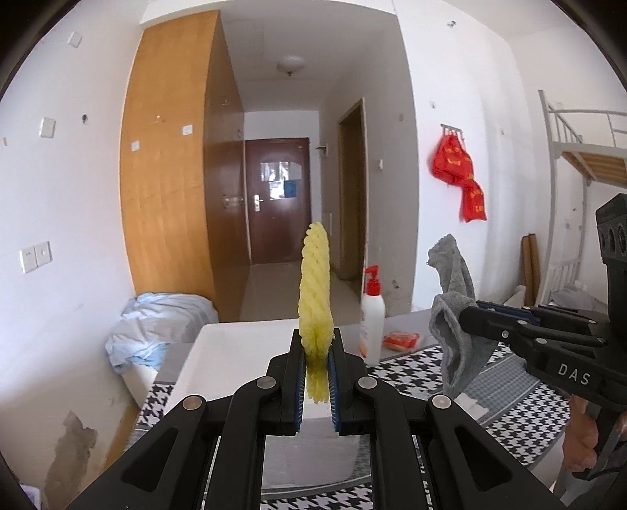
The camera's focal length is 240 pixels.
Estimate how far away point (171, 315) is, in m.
1.107
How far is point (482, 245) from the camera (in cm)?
154.6
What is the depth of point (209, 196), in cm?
130.9
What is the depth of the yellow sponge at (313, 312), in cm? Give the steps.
Real span ≈ 1.4 cm
Opposite edges: (298, 313), (330, 311)
Apparent span = √((330 − 298)² + (313 − 311)²) = 32 px
Distance from the camera = focal length × real span / apparent span = 240 × 1.4 / 32 = 10.5 cm
